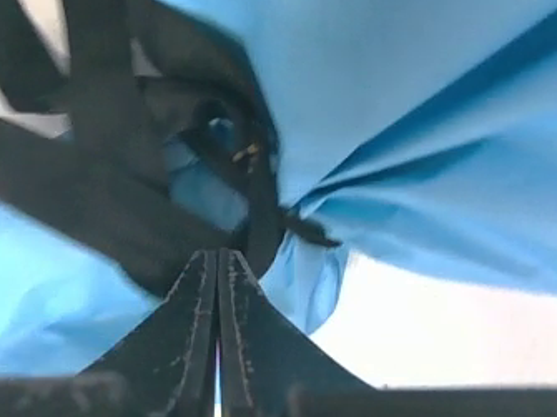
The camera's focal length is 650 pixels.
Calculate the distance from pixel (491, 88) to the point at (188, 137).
86 mm

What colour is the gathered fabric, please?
The gathered fabric is light blue.

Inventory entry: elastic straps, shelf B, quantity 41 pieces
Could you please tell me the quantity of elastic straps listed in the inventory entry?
41 pieces

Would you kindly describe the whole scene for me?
A close, slightly blurry view shows smooth fabric gathered into folds, with dark strap-like material looped and tangled over it. The dark jaws of a gripper reach in from the bottom edge, and a pale surface is visible behind.

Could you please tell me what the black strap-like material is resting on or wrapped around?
The blue fabric

